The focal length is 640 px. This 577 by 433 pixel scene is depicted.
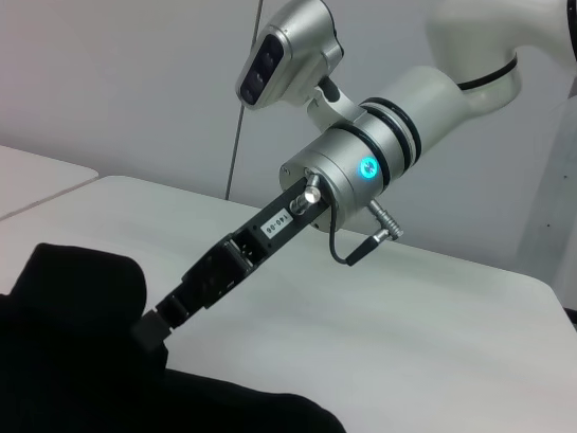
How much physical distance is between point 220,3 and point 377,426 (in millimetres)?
590

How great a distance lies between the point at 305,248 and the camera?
75.4cm

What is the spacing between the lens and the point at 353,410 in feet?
1.47

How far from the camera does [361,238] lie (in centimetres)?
83.3

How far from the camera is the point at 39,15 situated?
0.87 m

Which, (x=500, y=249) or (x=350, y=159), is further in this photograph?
(x=500, y=249)

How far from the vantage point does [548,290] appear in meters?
0.78

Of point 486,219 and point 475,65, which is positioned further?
point 486,219

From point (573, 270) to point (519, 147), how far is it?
1.50 meters

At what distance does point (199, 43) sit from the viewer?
2.786 feet

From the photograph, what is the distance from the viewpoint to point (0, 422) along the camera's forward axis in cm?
35.0

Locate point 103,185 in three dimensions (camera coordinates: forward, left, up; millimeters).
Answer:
(827, 239, 40)

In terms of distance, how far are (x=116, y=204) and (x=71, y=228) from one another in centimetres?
10.6

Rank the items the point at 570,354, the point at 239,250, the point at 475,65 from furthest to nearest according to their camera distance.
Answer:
the point at 570,354, the point at 475,65, the point at 239,250

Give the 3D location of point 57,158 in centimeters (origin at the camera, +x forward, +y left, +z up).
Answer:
(92.1, 33.1, 8.4)

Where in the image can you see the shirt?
(76,293)

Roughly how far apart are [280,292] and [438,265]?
0.848 ft

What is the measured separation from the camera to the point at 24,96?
2.964 ft
